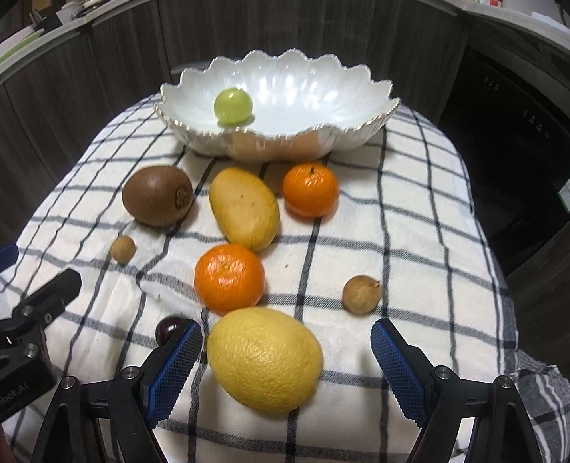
Out of the spot at pixel (96, 156) and the spot at pixel (455, 205), closest to the camera is the spot at pixel (455, 205).
In this image, the depth of the spot at pixel (396, 60) is roughly 595 millimeters.
From the spot at pixel (365, 382) to the spot at pixel (298, 238) it is 120 millimeters.
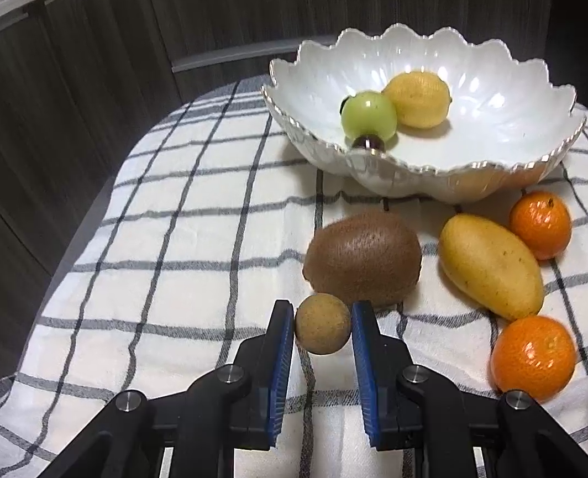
Out of the spot at pixel (268, 139) and the spot at pixel (58, 346), closest to the camera is the spot at pixel (58, 346).
In this image, the depth of the spot at pixel (327, 163) is roughly 222 millimeters.
From the spot at pixel (510, 366) to the spot at pixel (311, 75) it is 316 millimeters.
